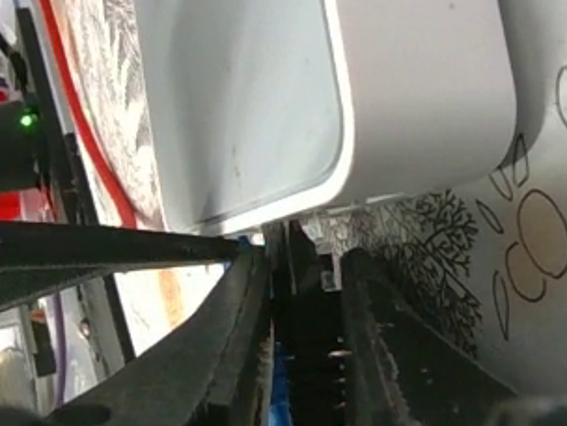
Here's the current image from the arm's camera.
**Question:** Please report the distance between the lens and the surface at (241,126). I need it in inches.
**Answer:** I'd say 4.9in.

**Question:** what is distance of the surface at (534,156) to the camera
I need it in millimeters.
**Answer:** Somewhere near 100mm.

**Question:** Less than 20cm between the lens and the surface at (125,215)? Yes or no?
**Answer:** no

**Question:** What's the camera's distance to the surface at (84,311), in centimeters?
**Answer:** Maybe 53.3cm.

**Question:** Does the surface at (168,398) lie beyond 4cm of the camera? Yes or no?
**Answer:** yes

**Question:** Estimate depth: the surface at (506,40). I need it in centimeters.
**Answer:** It's 10.0cm away.

